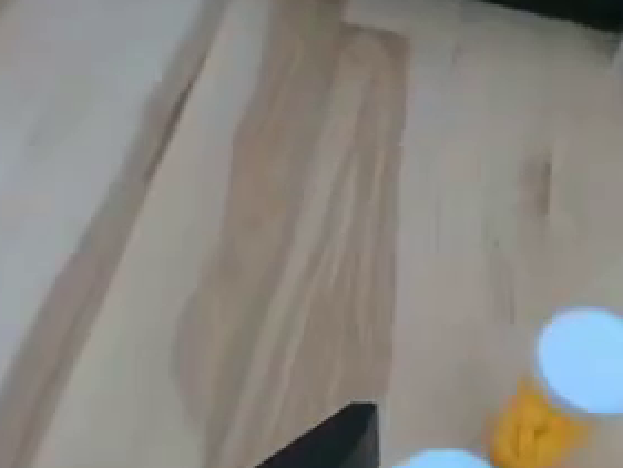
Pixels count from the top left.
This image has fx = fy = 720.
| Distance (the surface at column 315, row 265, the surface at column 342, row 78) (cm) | 8.4 |
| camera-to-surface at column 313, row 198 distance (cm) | 25.0 |
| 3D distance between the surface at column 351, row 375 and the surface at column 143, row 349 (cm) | 6.0 |
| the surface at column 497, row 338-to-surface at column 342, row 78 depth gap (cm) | 6.2 |
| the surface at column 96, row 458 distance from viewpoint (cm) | 20.0 |
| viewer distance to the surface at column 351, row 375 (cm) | 21.4 |
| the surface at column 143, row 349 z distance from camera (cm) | 21.8 |
